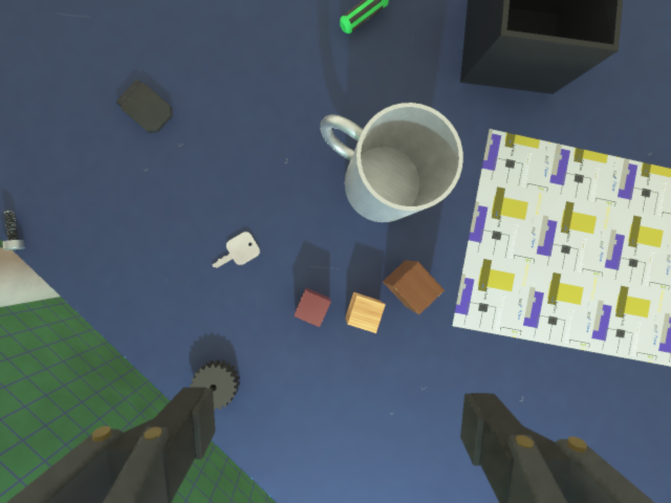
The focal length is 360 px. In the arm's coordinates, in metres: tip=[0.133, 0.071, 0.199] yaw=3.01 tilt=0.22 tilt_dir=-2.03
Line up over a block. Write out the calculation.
Block: pixel (312, 307)
Going straight down, the gripper lands at: (323, 315)
Gap right in the picture ≈ -0.010 m
Gap up in the picture ≈ 0.008 m
Picture right, in the arm's axes = (cos(yaw), sin(yaw)) = (cos(3.01), sin(3.01)) = (-0.991, 0.131)
Picture up, in the arm's axes = (-sin(yaw), cos(yaw)) = (-0.131, -0.991)
Move = gap right × picture right + gap up × picture up = -0.010 × (-0.991, 0.131) + 0.008 × (-0.131, -0.991) = (0.009, -0.009) m
New position = tip + move = (0.133, 0.071) + (0.009, -0.009) = (0.142, 0.062) m
Distance to move = √(0.009² + (-0.009)²) = 0.013 m
Already lined up (within 0.02 m)? 0.013 < 0.02, so yes
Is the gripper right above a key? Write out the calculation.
Key: pixel (240, 249)
Going straight down, the gripper lands at: (323, 315)
Gap right in the picture ≈ -0.083 m
Gap up in the picture ≈ 0.061 m
Picture right, in the arm's axes = (cos(yaw), sin(yaw)) = (cos(3.01), sin(3.01)) = (-0.991, 0.131)
Picture up, in the arm's axes = (-sin(yaw), cos(yaw)) = (-0.131, -0.991)
Move = gap right × picture right + gap up × picture up = -0.083 × (-0.991, 0.131) + 0.061 × (-0.131, -0.991) = (0.074, -0.071) m
New position = tip + move = (0.133, 0.071) + (0.074, -0.071) = (0.207, 0.000) m
Distance to move = √(0.074² + (-0.071)²) = 0.103 m
Lined up (within 0.02 m)? 0.103 ≥ 0.02, so no
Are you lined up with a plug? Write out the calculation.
Plug: pixel (145, 107)
Going straight down, the gripper lands at: (323, 315)
Gap right in the picture ≈ -0.175 m
Gap up in the picture ≈ 0.198 m
Picture right, in the arm's axes = (cos(yaw), sin(yaw)) = (cos(3.01), sin(3.01)) = (-0.991, 0.131)
Picture up, in the arm's axes = (-sin(yaw), cos(yaw)) = (-0.131, -0.991)
Move = gap right × picture right + gap up × picture up = -0.175 × (-0.991, 0.131) + 0.198 × (-0.131, -0.991) = (0.147, -0.219) m
New position = tip + move = (0.133, 0.071) + (0.147, -0.219) = (0.280, -0.148) m
Distance to move = √(0.147² + (-0.219)²) = 0.264 m
Lined up (within 0.02 m)? 0.264 ≥ 0.02, so no
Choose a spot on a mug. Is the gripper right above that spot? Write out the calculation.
Mug: pixel (397, 160)
Going straight down, the gripper lands at: (323, 315)
Gap right in the picture ≈ 0.074 m
Gap up in the picture ≈ 0.154 m
Picture right, in the arm's axes = (cos(yaw), sin(yaw)) = (cos(3.01), sin(3.01)) = (-0.991, 0.131)
Picture up, in the arm's axes = (-sin(yaw), cos(yaw)) = (-0.131, -0.991)
Move = gap right × picture right + gap up × picture up = 0.074 × (-0.991, 0.131) + 0.154 × (-0.131, -0.991) = (-0.094, -0.143) m
New position = tip + move = (0.133, 0.071) + (-0.094, -0.143) = (0.039, -0.072) m
Distance to move = √((-0.094)² + (-0.143)²) = 0.171 m
Lined up (within 0.02 m)? 0.171 ≥ 0.02, so no
